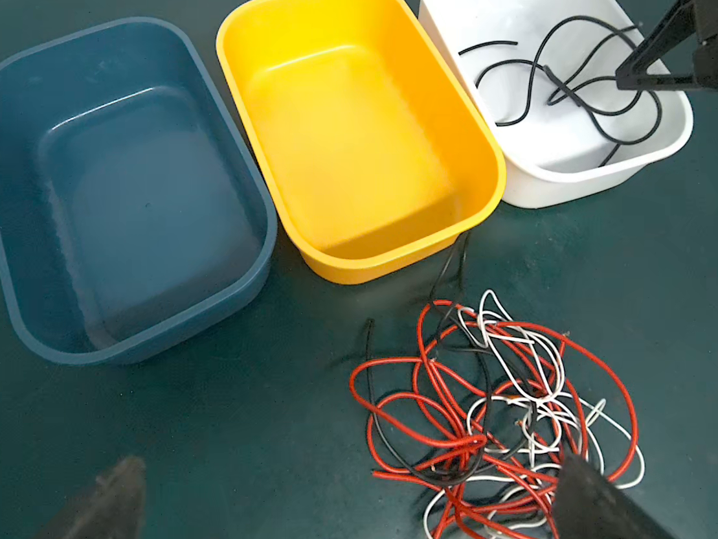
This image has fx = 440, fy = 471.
**How far away is the yellow bin at [377, 153] from the hand's fingertips (cm)? Just the number.**
31.0

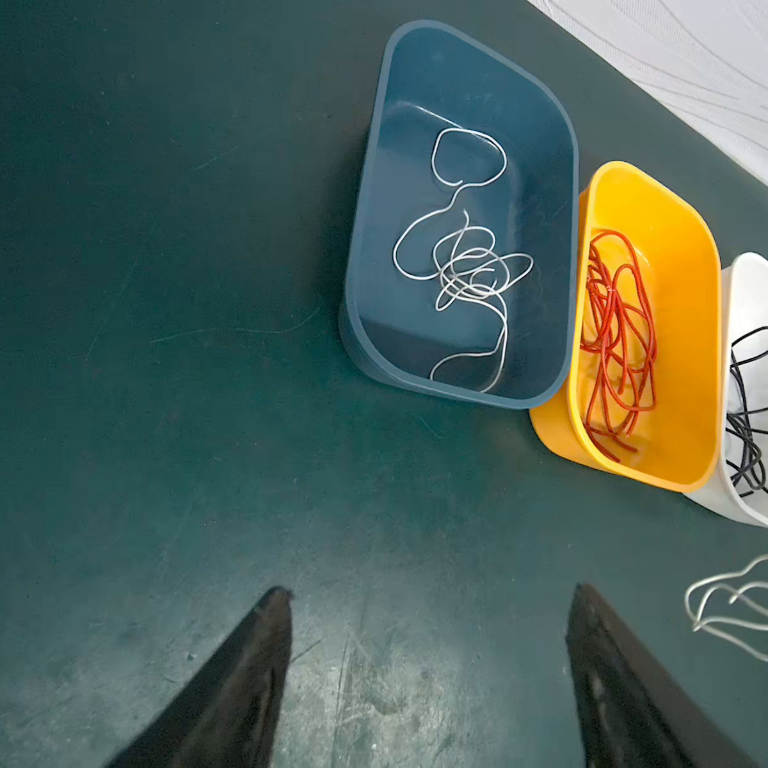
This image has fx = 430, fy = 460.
**How far away is the blue bin at [445, 81] from the hand's fingertips (cm)? Just the number.**
35.0

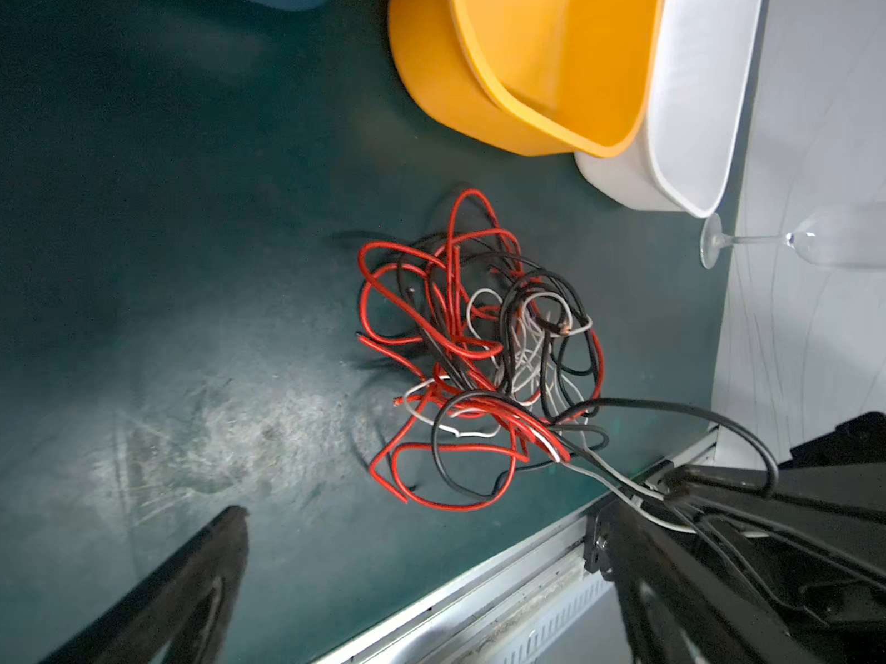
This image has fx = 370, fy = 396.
**How far away is the yellow bin at [530, 72] from the hand's fingertips (cm)? Just the number.**
27.0

